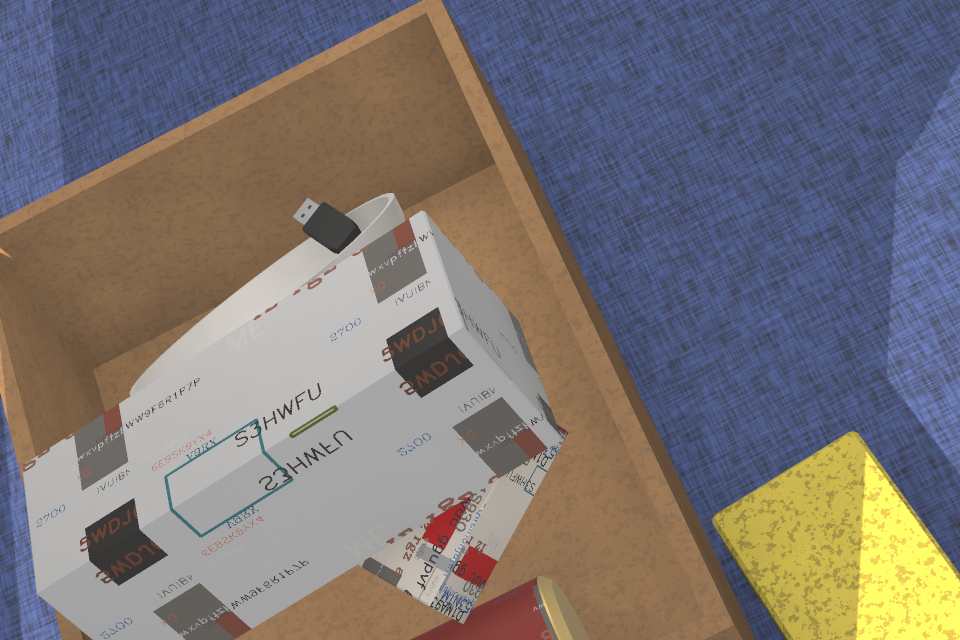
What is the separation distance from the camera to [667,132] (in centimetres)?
122.5

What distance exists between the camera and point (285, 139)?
1.190 metres

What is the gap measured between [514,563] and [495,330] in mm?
162

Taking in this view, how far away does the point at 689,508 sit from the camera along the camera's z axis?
105.5cm

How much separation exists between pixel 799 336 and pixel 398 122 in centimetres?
22.8

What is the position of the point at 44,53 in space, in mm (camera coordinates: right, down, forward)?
(-253, -155, 1420)

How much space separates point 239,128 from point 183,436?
23.0 cm

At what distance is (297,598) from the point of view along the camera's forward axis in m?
1.016

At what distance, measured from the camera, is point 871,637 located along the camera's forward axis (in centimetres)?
100.0

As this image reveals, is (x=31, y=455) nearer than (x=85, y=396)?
Yes

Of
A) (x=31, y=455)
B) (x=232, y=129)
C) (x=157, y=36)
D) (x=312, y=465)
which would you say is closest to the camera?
(x=312, y=465)

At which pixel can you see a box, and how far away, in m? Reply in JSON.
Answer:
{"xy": [288, 448], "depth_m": 0.962}

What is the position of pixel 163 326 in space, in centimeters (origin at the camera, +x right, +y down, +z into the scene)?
(-16.4, 0.3, 126.1)

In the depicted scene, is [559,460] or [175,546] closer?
[175,546]

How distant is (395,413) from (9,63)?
0.554 m

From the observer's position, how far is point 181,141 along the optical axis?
1.170 m

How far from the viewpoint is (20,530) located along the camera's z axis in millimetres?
1230

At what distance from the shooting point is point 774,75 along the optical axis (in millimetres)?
1221
